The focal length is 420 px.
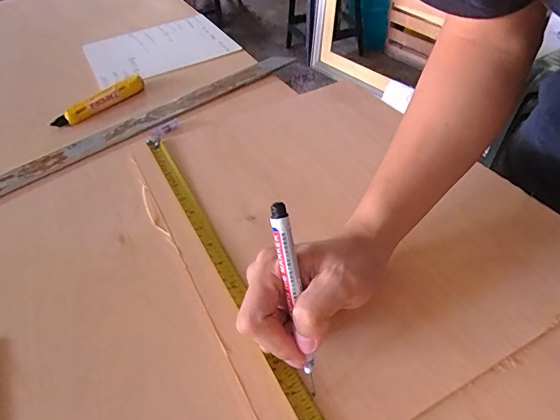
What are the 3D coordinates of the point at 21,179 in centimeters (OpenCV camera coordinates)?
(-30.5, -3.6, 48.7)

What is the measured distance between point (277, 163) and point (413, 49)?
2.100 metres

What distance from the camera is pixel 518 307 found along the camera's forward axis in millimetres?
316

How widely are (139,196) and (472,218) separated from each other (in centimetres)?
33.6

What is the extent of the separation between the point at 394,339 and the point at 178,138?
0.357 m

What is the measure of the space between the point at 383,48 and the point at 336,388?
7.472 feet

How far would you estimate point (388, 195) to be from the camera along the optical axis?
318mm

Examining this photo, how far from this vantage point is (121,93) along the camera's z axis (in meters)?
0.608

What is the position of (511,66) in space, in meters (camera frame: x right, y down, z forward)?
(0.194, -0.121, 0.350)

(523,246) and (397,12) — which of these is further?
(397,12)

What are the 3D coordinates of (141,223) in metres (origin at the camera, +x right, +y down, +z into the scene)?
(-0.139, 0.013, 0.418)

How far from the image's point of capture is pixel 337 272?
0.251 metres

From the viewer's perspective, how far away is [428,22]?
86.60 inches

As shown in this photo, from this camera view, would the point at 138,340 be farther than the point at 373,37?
No

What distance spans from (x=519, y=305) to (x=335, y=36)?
211.5 centimetres

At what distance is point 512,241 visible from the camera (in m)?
0.363

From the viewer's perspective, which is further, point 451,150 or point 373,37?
point 373,37

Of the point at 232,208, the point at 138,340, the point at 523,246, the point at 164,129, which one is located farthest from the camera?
the point at 164,129

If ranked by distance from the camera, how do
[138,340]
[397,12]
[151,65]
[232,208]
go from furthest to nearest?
[397,12], [151,65], [232,208], [138,340]

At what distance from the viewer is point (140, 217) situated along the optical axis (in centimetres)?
42.4

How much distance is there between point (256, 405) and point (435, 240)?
0.673ft

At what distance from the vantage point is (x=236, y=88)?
0.606 m

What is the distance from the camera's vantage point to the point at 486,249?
14.02 inches
